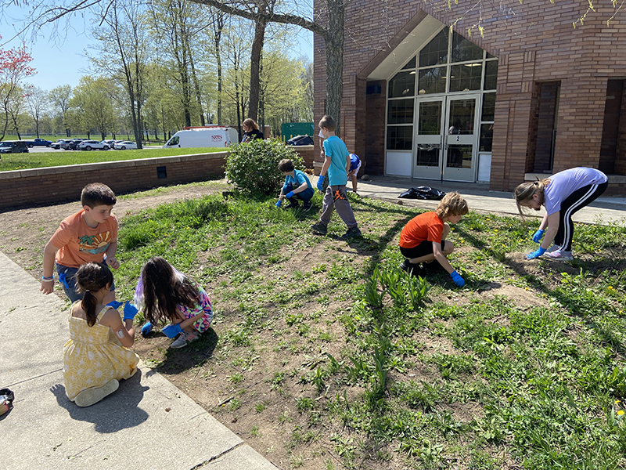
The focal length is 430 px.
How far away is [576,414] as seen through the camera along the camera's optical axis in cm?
266

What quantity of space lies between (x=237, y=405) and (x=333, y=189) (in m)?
3.44

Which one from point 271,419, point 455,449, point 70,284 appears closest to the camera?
point 455,449

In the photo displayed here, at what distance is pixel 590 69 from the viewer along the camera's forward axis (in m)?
8.65

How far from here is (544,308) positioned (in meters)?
3.77

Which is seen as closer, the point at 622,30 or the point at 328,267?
the point at 328,267

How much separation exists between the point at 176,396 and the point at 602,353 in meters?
3.23

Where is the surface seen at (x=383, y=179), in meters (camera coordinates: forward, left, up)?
(12.91, -2.09, 1.65)

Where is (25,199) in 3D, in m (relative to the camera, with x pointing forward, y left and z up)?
(10.59, 7.04, 0.87)

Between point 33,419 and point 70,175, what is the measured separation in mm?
9465

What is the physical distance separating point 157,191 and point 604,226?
9828 mm

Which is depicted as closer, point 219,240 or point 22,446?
point 22,446

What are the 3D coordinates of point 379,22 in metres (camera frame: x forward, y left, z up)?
(11.74, -1.79, 5.76)

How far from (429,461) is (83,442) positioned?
7.40 ft

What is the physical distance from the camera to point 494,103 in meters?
11.2

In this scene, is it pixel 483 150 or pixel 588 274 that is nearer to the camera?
pixel 588 274

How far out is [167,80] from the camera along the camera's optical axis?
39.2m

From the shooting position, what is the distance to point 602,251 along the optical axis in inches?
187

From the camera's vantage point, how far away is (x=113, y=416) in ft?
10.5

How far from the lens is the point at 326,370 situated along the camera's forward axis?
3432 millimetres

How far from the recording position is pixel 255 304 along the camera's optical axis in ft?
15.5

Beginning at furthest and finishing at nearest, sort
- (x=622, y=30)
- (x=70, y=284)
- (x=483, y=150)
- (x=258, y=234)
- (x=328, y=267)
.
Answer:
(x=483, y=150) → (x=622, y=30) → (x=258, y=234) → (x=328, y=267) → (x=70, y=284)

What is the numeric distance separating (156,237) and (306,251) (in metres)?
2.76
